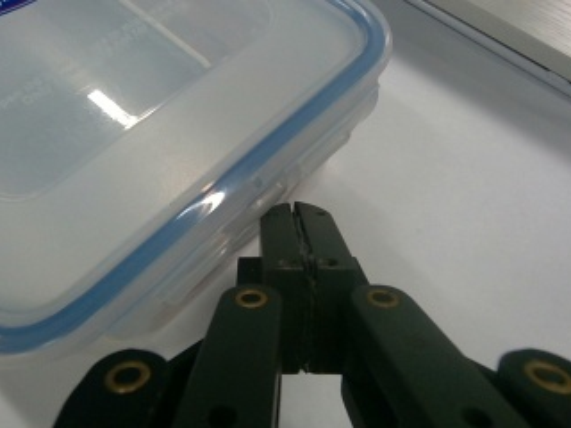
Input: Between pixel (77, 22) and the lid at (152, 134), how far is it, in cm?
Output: 7.6 cm
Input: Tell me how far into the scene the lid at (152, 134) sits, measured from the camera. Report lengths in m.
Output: 0.163 m
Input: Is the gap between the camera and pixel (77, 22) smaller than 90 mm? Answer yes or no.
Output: No
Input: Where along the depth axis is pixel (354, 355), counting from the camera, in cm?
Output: 7.2 cm
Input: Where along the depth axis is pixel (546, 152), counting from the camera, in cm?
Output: 18.4 cm
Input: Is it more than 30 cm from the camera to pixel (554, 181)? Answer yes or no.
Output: No
